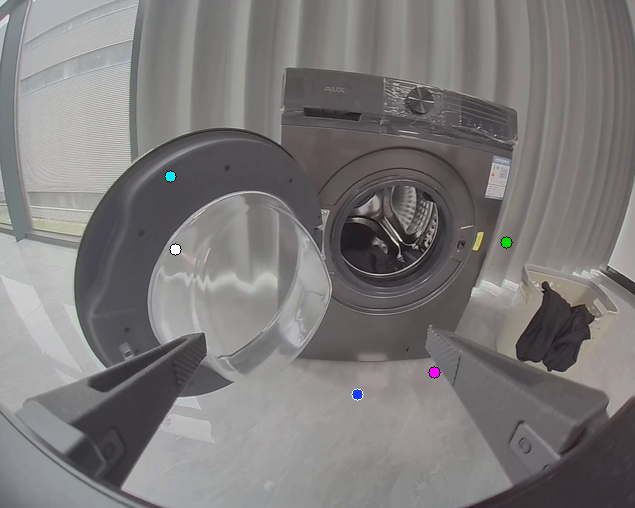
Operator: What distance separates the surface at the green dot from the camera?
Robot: approx. 43.3 in
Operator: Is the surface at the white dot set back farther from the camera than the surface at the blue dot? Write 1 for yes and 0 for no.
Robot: 0
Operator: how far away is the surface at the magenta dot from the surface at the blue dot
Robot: approx. 11.6 in
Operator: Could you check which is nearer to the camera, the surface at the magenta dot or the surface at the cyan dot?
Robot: the surface at the cyan dot
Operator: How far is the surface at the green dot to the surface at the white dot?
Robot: approx. 58.3 in
